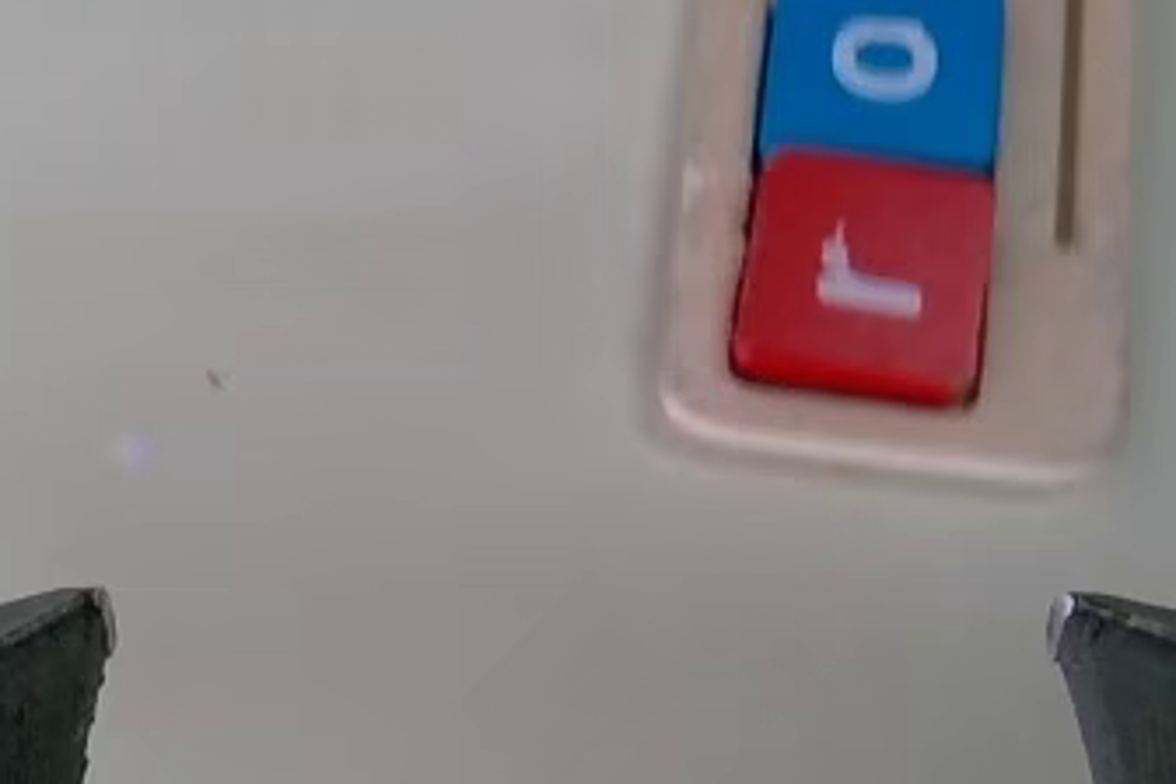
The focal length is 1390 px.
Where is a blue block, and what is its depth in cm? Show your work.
Location: (883, 47)
Endpoints: (767, 61), (998, 69)
Apparent size = sqrt((998 - 767)**2 + (69 - 61)**2) = 231 px
True size ~ 2.9 cm
Distance from the camera = focal length * true size / apparent size = 1390 * 2.9 / 231 = 17.5 cm
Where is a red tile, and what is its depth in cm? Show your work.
Location: (866, 257)
Endpoints: (746, 261), (985, 295)
Apparent size = sqrt((985 - 746)**2 + (295 - 261)**2) = 241 px
True size ~ 2.9 cm
Distance from the camera = focal length * true size / apparent size = 1390 * 2.9 / 241 = 16.7 cm
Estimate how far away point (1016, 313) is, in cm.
17.1
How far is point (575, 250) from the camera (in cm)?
18.5
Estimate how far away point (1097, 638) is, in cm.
9.5
